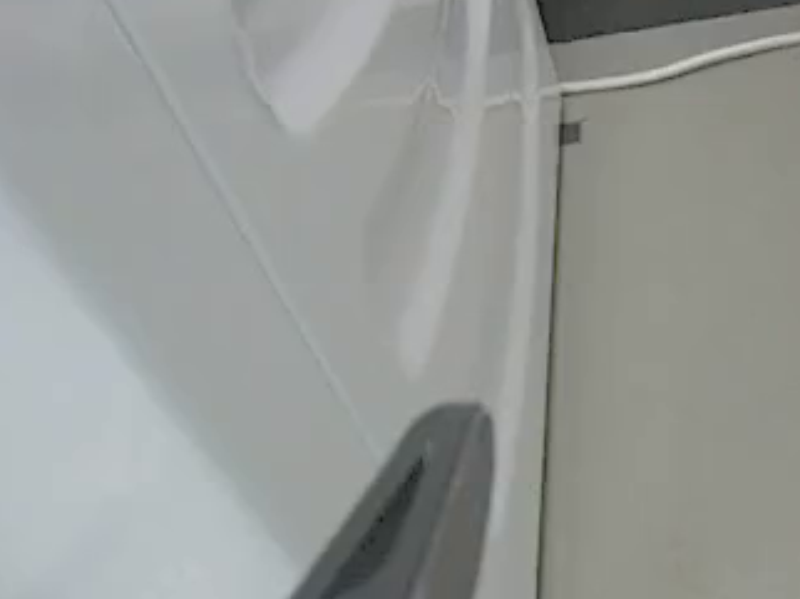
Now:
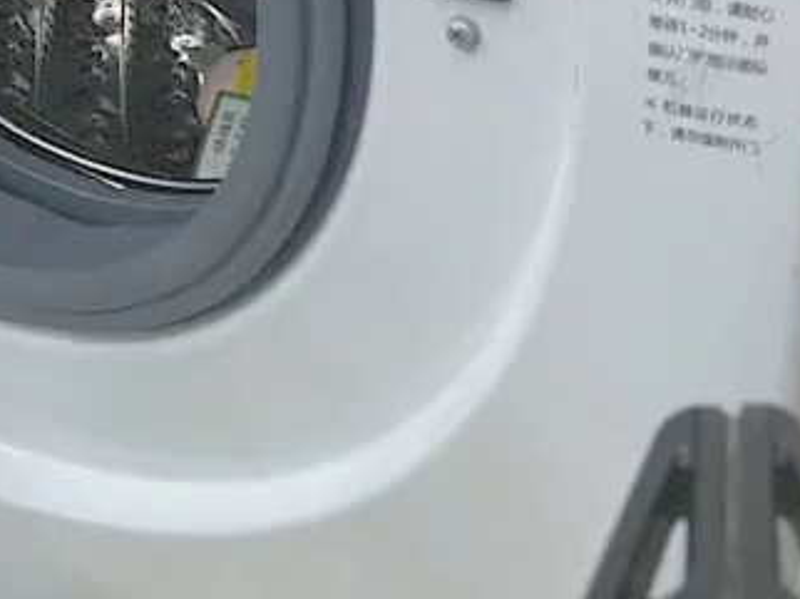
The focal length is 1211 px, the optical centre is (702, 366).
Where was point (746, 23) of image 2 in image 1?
out of view
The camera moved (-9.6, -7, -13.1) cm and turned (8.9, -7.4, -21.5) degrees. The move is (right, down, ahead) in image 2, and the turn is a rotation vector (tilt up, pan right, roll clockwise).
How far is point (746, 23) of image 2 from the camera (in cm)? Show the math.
Match in image 1: out of view, so can't triangulate
Estimated depth ≈ 27.2 cm
